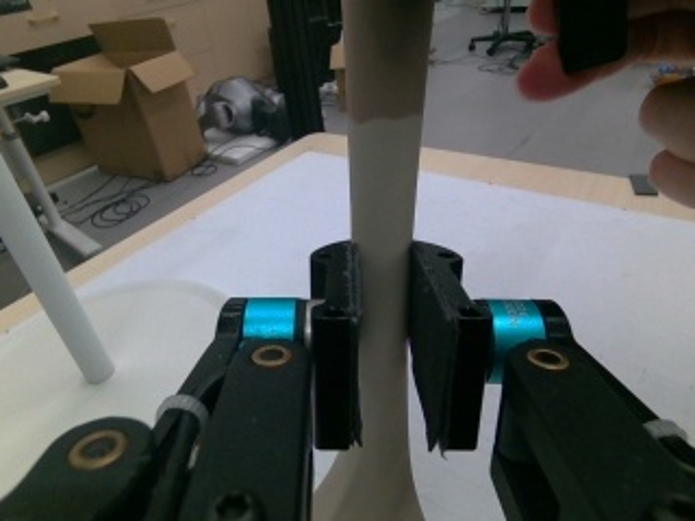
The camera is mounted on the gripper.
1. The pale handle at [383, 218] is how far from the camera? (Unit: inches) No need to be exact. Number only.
3
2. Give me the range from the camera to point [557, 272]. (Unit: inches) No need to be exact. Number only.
15
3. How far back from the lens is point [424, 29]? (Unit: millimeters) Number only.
84
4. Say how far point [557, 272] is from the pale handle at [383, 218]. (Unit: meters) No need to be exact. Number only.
0.32
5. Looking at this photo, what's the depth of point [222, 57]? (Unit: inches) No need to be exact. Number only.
111
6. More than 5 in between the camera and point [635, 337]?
Yes
